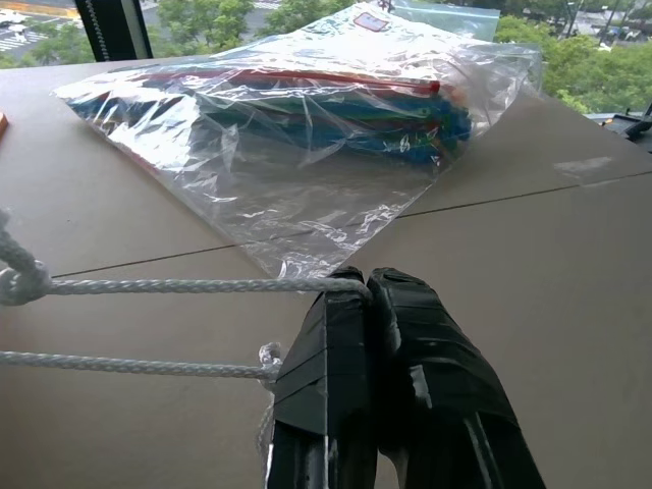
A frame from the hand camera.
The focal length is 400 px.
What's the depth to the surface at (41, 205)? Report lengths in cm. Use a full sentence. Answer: The range from the camera to the surface at (41, 205) is 29.4 cm.
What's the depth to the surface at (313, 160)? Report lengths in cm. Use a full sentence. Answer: The range from the camera to the surface at (313, 160) is 32.6 cm.
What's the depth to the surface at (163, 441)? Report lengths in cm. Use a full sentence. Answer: The range from the camera to the surface at (163, 441) is 16.8 cm.
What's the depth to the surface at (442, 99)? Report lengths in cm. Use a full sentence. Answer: The range from the camera to the surface at (442, 99) is 35.7 cm.
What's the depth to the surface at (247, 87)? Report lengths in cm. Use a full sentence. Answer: The range from the camera to the surface at (247, 87) is 35.1 cm.
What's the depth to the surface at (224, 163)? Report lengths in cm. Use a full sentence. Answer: The range from the camera to the surface at (224, 163) is 31.3 cm.
